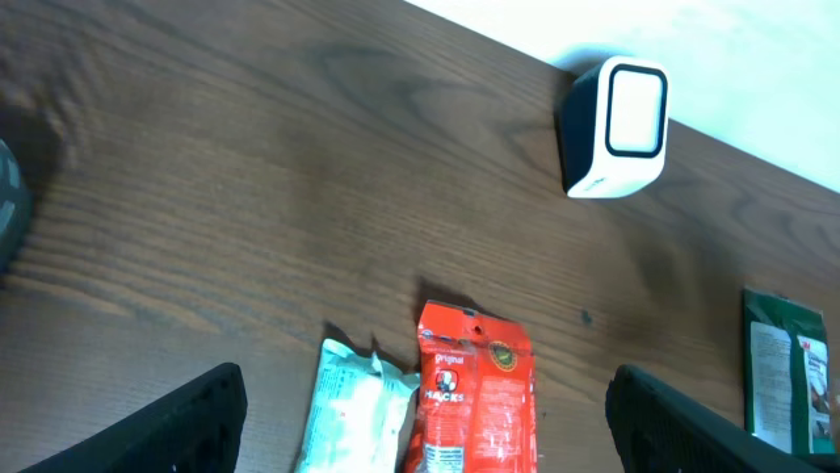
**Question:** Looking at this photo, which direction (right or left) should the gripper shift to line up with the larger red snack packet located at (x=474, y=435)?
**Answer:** right

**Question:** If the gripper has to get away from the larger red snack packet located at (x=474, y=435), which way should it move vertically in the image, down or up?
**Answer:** up

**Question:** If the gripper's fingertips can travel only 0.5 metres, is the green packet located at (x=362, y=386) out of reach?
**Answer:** No.

